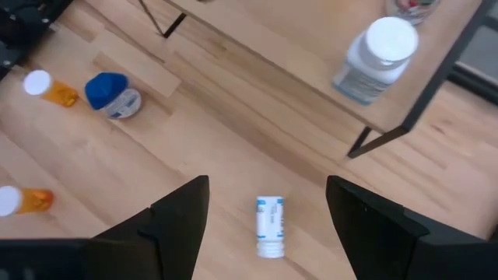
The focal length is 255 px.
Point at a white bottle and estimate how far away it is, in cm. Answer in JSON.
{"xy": [270, 226], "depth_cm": 34.6}
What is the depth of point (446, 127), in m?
0.402
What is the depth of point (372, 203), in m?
0.077
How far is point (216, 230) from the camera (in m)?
0.400
